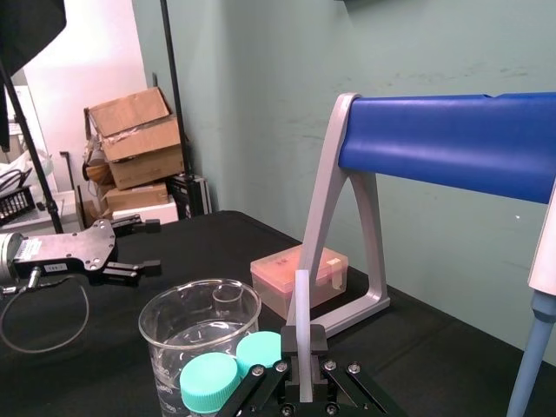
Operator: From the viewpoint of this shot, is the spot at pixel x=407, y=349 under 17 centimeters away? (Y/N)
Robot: N
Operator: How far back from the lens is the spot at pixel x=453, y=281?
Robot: It's about 72.1 centimeters away.
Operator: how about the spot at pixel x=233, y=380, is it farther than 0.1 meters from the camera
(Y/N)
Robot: Y
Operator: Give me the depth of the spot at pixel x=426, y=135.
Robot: The depth is 27.3 centimeters.
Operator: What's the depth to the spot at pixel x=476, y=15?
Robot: Around 57.0 centimeters.
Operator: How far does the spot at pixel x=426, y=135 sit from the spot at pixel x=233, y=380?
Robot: The distance is about 22.8 centimeters.
